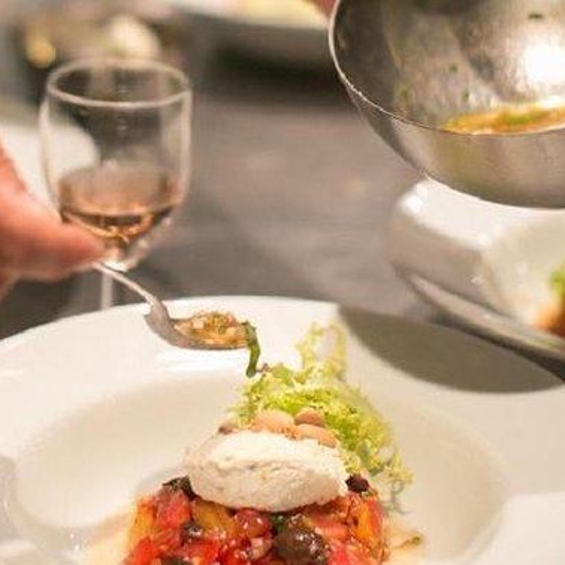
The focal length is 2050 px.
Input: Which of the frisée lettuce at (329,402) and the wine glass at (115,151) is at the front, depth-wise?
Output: the frisée lettuce
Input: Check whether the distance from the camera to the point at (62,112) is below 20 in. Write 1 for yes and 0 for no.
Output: 0
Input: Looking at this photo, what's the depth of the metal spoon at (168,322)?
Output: 76.8 cm
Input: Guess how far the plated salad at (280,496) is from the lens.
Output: 72.8 cm
